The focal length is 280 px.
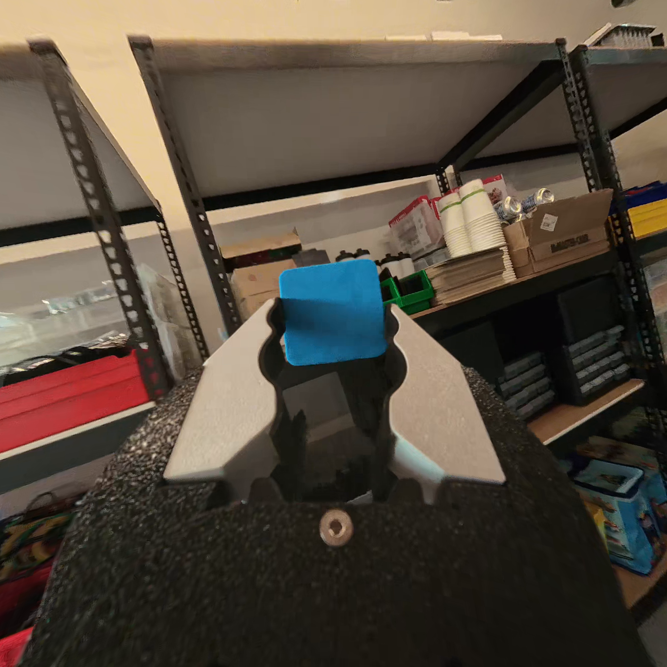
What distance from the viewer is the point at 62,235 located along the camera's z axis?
0.982 meters

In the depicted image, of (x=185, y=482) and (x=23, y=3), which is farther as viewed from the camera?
(x=23, y=3)

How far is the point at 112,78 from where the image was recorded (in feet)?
3.688

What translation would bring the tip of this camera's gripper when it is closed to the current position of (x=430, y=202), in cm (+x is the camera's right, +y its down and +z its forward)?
(37.1, -48.6, 91.7)

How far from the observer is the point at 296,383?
59.0 cm

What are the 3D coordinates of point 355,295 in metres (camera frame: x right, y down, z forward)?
(0.011, -0.019, 0.137)

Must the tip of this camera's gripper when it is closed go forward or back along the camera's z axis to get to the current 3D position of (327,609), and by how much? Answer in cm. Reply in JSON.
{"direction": "back", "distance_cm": 11.1}

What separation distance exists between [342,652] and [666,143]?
11.676 ft

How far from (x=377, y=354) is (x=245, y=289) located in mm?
870

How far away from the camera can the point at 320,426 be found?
1.257 metres

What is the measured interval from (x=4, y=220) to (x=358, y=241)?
1268mm

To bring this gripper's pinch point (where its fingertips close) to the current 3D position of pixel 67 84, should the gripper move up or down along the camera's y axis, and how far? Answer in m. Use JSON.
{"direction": "up", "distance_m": 0.428}

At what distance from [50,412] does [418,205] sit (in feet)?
3.867

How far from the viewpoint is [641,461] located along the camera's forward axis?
114.9cm

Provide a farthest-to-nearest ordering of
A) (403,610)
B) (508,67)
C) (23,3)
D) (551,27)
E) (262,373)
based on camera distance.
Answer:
(551,27), (23,3), (508,67), (262,373), (403,610)

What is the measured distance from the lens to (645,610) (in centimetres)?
88.5

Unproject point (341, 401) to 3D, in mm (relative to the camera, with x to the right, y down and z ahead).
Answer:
(36, 314, 1302)

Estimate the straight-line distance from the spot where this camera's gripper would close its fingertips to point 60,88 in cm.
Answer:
72.2

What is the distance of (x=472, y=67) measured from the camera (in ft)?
2.700

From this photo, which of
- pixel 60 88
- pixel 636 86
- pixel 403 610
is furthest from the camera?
pixel 636 86

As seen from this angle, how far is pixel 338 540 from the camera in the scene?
2.01 inches

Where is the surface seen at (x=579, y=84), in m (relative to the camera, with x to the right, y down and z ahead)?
(0.835, -0.846, 0.950)

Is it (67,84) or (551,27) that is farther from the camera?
(551,27)

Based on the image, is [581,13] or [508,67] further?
[581,13]

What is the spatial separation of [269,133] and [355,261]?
0.929 m

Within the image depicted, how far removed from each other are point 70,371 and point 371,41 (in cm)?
95.6

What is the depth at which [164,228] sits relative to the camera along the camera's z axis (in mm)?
1063
